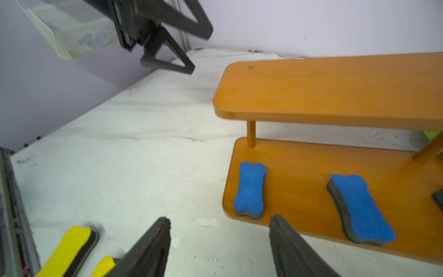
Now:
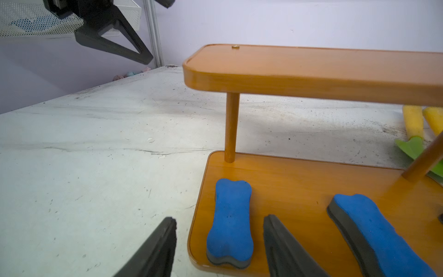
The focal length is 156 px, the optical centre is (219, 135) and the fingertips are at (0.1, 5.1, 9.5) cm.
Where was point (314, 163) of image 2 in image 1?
[326, 146]
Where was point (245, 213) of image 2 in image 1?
[259, 186]
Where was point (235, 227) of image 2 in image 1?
[252, 195]
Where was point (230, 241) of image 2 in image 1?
[249, 203]
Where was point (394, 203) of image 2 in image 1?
[393, 181]
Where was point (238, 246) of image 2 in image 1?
[253, 206]
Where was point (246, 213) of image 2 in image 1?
[260, 186]
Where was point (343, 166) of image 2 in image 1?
[354, 149]
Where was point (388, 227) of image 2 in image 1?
[369, 200]
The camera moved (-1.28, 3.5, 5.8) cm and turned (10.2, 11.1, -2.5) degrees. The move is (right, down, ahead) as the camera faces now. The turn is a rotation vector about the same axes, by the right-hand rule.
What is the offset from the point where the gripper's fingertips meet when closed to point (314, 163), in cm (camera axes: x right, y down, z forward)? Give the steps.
Same point in image 1: (326, 146)
Lens distortion: small
Without the rotation = (326, 146) rotated by (-10.2, -11.1, 2.5) degrees = (288, 176)
Shift in x = 288 - 314 = -26 px
Pixels from centre = 288 - 219 = 69 px
Depth = (focal length * move right - pixels from centre * move ahead) / shift = (156 * (-1.28) - 69 * 5.8) / (-26) = (-199.68 - 400.2) / (-26) = -599.88 / (-26) = 23.1 cm
Right of the camera ≈ 14.2 cm
Down from the camera ≈ 3.9 cm
Offset = (right, down, depth) - fingertips = (14.2, 3.9, 23.1) - (0.1, 5.1, 9.5) = (14.1, -1.2, 13.6) cm
Between the fingers? no
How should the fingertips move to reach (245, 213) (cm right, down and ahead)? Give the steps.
Same point in image 1: (259, 186)
Lens distortion: small
Without the rotation = (259, 186) rotated by (-10.2, -11.1, 2.5) degrees = (227, 218)
Shift in x = 227 - 245 = -18 px
Pixels from centre = 227 - 219 = 8 px
Depth = (focal length * move right - pixels from centre * move ahead) / shift = (156 * (-1.28) - 8 * 5.8) / (-18) = (-199.68 - 46.4) / (-18) = -246.08 / (-18) = 13.7 cm
Right of the camera ≈ 2.3 cm
Down from the camera ≈ 6.4 cm
Offset = (right, down, depth) - fingertips = (2.3, 6.4, 13.7) - (0.1, 5.1, 9.5) = (2.2, 1.3, 4.2) cm
Between the fingers? no
